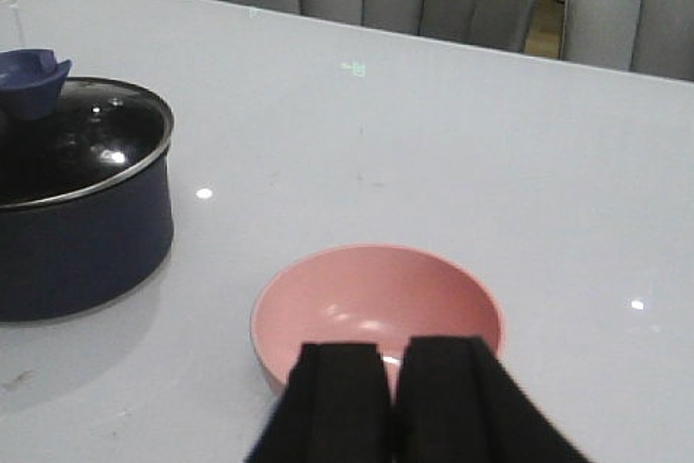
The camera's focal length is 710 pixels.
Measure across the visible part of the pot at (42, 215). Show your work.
Physical size ≈ 12.7 cm
Edges: (44, 116), (44, 317)
Apparent size = 317 - 116 = 201 px
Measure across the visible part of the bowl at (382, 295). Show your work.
Physical size ≈ 13.3 cm
Edges: (251, 320), (499, 314)
Apparent size = √((499 - 251)² + (320 - 314)²) = 248 px
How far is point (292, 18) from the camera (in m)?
1.010
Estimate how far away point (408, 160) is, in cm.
65.7
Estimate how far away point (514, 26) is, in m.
1.261
